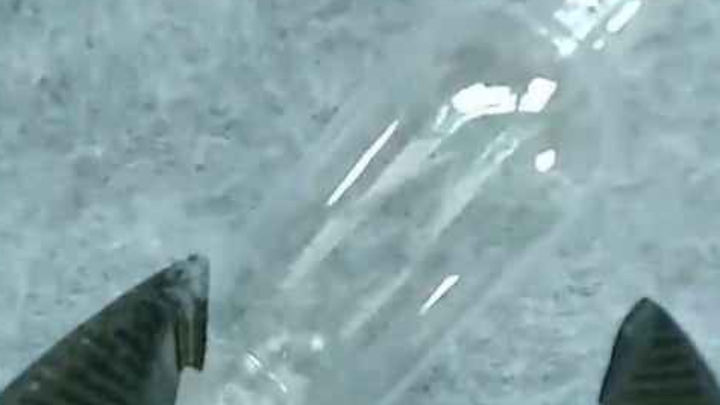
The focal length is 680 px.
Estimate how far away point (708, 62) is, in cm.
12.6
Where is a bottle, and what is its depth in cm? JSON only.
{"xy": [464, 155], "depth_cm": 13.7}
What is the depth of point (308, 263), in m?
0.15
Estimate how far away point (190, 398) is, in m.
0.17
